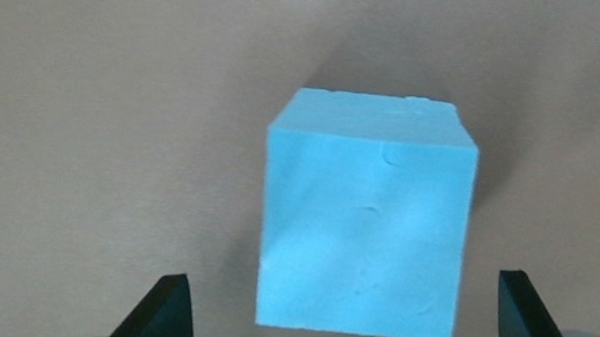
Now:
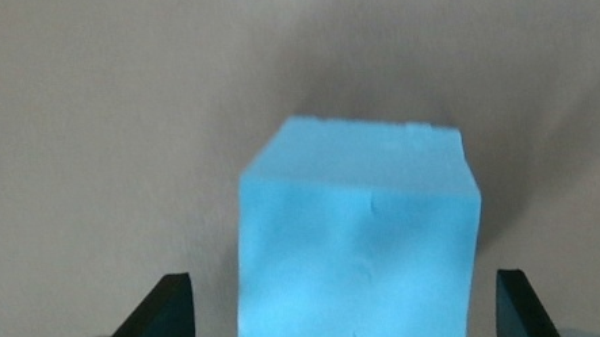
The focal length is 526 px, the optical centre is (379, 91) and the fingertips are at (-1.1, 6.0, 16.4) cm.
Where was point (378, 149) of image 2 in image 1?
[384, 113]
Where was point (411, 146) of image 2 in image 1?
[413, 112]
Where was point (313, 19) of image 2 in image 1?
out of view
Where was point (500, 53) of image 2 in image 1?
[492, 35]
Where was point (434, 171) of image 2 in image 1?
[435, 130]
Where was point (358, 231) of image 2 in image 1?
[369, 178]
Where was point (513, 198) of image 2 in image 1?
[501, 166]
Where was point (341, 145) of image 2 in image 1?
[350, 111]
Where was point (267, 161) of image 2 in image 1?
[288, 120]
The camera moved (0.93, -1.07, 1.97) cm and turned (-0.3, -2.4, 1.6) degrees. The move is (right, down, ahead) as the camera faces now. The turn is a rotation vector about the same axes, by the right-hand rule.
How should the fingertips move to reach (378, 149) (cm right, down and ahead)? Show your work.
In image 1: (384, 113)
Lens distortion: small
With the camera's turn undone = (384, 113) rotated by (0.3, 2.4, -1.6) degrees = (407, 110)
Disparity in y = 110 - 149 = -39 px
Pixels from centre = 110 - 91 = 19 px
Depth = (focal length * move down - pixels from centre * move ahead) / disparity = (526 * (-1.07) - 19 * 1.97) / (-39) = (-562.82 - 37.43) / (-39) = -600.25 / (-39) = 15.4 cm
Right of the camera = (x - centre x) * depth / focal length = (378 - 379) * 15.4 / 526 = 0.0 cm
Down from the camera = (y - centre y) * depth / focal length = (149 - 91) * 15.4 / 526 = 1.7 cm
Offset = (right, down, depth) - fingertips = (0.0, 1.7, 15.4) - (-1.1, 6.0, 16.4) = (1.1, -4.3, -1.0) cm
Is that point where the fingertips would close? no
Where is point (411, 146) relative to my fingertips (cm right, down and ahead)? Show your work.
In image 1: (413, 112)
Lens distortion: small
With the camera's turn undone = (413, 112) rotated by (0.3, 2.4, -1.6) degrees = (436, 108)
Disparity in y = 108 - 146 = -38 px
Pixels from centre = 108 - 91 = 17 px
Depth = (focal length * move down - pixels from centre * move ahead) / disparity = (526 * (-1.07) - 17 * 1.97) / (-38) = (-562.82 - 33.49) / (-38) = -596.31 / (-38) = 15.7 cm
Right of the camera = (x - centre x) * depth / focal length = (411 - 379) * 15.7 / 526 = 1.0 cm
Down from the camera = (y - centre y) * depth / focal length = (146 - 91) * 15.7 / 526 = 1.6 cm
Offset = (right, down, depth) - fingertips = (1.0, 1.6, 15.7) - (-1.1, 6.0, 16.4) = (2.1, -4.4, -0.7) cm
Is that point where the fingertips would close? no
